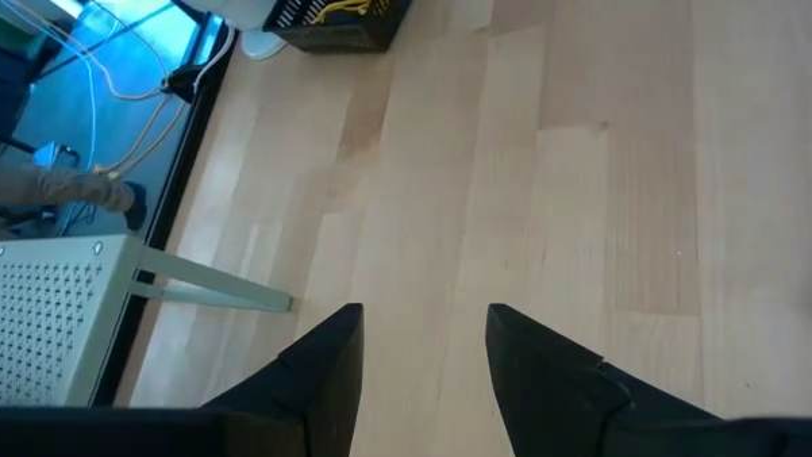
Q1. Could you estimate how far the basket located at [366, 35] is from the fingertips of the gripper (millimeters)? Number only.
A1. 376

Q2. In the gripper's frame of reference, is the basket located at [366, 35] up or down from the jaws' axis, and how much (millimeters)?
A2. up by 103

